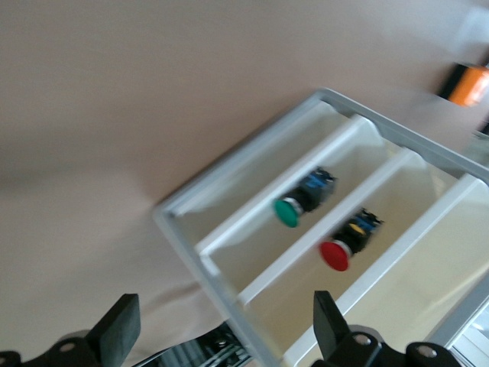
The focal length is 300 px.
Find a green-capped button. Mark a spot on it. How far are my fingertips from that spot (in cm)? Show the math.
Where the fingertips would meet: at (228, 298), depth ≈ 16.4 cm
Green-capped button: at (286, 212), depth ≈ 34.0 cm
Ahead = object depth - fingertip depth = 34.0 - 16.4 = 17.6 cm
Right of the fingertips ≈ 5.5 cm
Down from the fingertips ≈ -3.3 cm
Straight-line distance = √(ahead² + right² + down²) = √(17.6² + 5.5² + (-3.3)²) = 18.7 cm
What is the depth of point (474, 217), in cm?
32.2
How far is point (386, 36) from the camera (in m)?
0.445
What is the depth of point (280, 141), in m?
0.385
